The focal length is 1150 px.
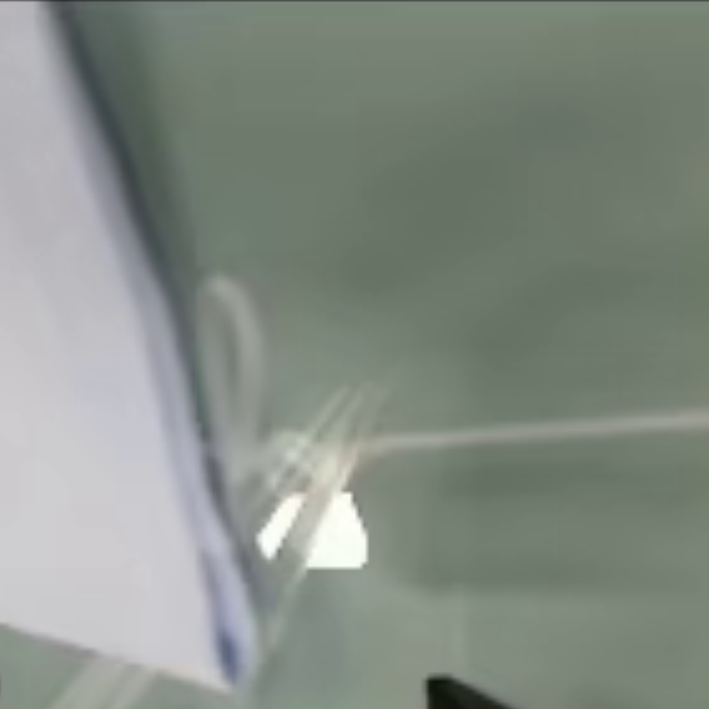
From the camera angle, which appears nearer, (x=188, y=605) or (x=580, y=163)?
(x=580, y=163)

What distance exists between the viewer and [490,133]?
15.1cm

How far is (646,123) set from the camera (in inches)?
5.66

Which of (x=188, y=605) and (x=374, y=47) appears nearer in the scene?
(x=374, y=47)

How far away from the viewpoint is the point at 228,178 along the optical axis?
16.8 cm

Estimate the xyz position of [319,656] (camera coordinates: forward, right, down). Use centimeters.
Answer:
(21.4, -0.6, 5.7)

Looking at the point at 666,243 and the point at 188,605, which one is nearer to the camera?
the point at 666,243

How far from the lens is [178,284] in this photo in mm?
181

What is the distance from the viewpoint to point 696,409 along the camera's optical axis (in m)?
0.16

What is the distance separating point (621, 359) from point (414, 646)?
7.1cm

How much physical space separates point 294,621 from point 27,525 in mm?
58

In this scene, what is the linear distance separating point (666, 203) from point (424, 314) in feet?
0.12

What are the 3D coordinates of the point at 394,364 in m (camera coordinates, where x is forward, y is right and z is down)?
(0.174, 0.006, 0.002)

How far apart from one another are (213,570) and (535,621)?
6.0 cm

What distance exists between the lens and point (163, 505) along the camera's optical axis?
0.21 m

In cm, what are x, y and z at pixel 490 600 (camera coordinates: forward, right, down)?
(19.1, 2.2, 4.1)

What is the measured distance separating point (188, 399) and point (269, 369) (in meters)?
0.02

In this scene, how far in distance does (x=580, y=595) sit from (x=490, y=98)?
0.08 meters

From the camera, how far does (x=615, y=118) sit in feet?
0.47

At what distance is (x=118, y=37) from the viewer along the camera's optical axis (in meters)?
0.16

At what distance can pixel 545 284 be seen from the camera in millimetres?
158
